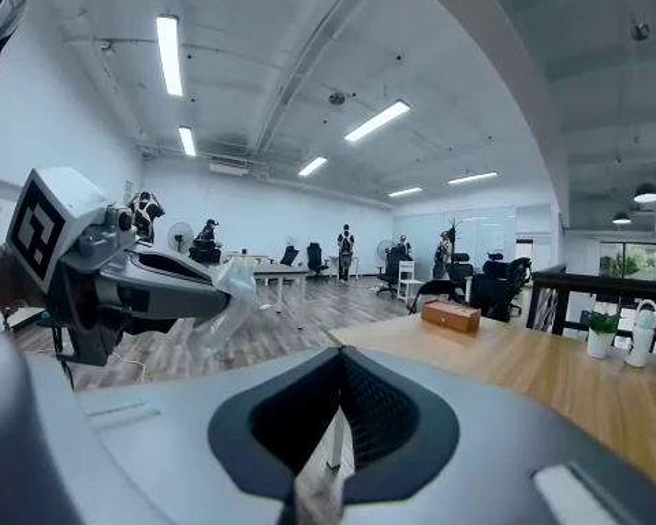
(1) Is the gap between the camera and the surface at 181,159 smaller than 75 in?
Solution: nope
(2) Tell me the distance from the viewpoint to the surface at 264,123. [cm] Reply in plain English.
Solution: The camera is separated from the surface at 264,123 by 344.6 cm.
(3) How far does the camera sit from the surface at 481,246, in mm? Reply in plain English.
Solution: The surface at 481,246 sits 4725 mm from the camera.
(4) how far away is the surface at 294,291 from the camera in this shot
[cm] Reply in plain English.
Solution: The distance between the lens and the surface at 294,291 is 474.3 cm.
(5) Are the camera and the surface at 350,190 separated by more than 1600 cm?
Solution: nope
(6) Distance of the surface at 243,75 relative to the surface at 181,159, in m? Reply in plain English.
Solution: The actual distance between the surface at 181,159 and the surface at 243,75 is close to 3.503 m.
